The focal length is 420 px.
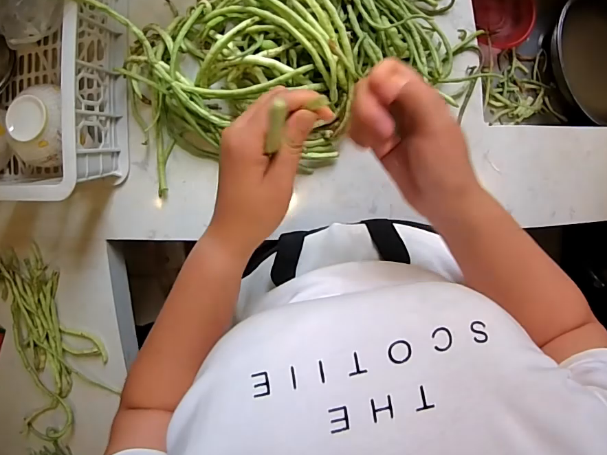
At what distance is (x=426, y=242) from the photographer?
0.444 metres

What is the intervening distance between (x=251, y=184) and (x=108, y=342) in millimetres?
492

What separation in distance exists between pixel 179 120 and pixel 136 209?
14.8cm

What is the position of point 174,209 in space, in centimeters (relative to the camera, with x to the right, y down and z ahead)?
(-18.2, -2.4, 57.9)

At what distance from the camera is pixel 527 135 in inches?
20.47

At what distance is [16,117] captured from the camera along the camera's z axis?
0.423 meters

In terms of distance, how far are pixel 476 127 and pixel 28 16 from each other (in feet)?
1.942

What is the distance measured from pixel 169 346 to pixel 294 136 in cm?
20.5

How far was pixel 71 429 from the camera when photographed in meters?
0.682

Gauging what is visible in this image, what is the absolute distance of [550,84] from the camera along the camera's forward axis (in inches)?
27.98

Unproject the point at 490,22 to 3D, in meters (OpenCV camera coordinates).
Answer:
(0.379, -0.388, 0.701)

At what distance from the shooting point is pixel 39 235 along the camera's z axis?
600mm

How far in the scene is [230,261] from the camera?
0.319m

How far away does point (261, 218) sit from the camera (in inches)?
12.12

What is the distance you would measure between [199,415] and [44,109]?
40.9 cm

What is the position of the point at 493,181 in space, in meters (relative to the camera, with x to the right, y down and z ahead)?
(0.265, -0.057, 0.542)

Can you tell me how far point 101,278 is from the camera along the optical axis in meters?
0.609

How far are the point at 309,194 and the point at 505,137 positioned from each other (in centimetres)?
28.7
